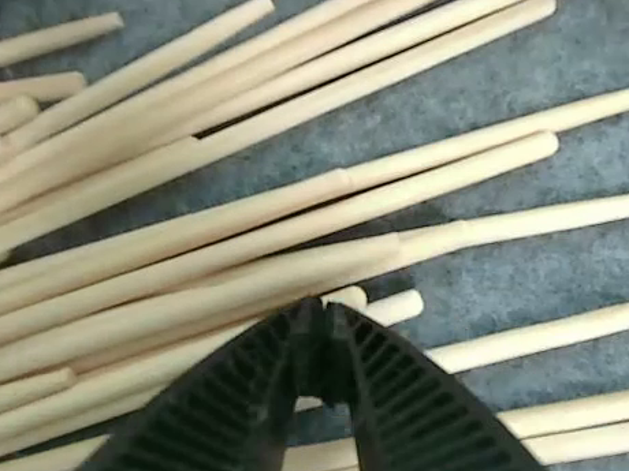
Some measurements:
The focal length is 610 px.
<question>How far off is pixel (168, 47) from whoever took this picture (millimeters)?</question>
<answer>138</answer>
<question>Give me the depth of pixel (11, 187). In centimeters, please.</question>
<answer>14</answer>
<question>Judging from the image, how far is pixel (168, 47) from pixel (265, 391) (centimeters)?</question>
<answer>8</answer>
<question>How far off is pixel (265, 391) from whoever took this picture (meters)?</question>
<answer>0.10</answer>
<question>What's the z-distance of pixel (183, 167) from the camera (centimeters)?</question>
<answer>14</answer>
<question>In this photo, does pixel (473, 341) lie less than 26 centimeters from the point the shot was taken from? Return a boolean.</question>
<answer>true</answer>
